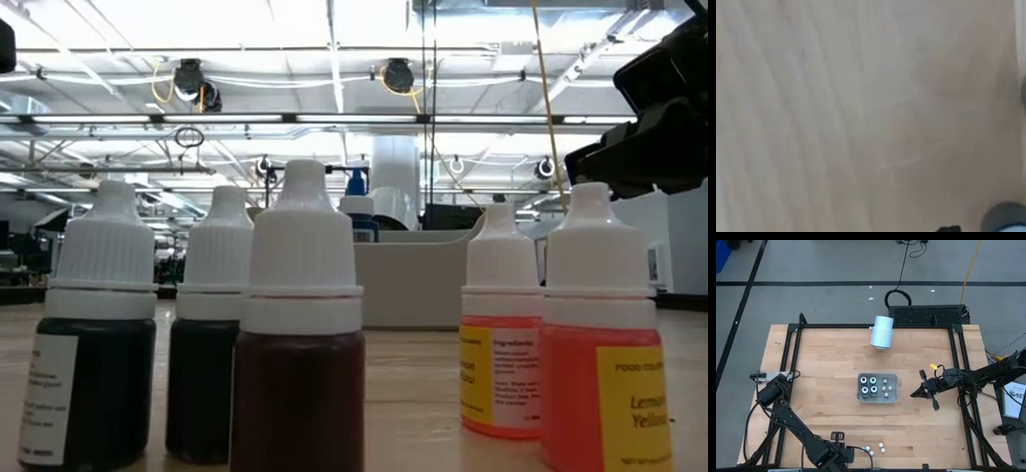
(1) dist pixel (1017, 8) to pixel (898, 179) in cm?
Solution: 6.3
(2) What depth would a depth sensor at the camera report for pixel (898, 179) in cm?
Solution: 13.6
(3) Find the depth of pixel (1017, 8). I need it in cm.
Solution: 12.5
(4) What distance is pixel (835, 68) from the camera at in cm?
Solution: 13.8
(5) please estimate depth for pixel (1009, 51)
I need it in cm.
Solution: 12.6
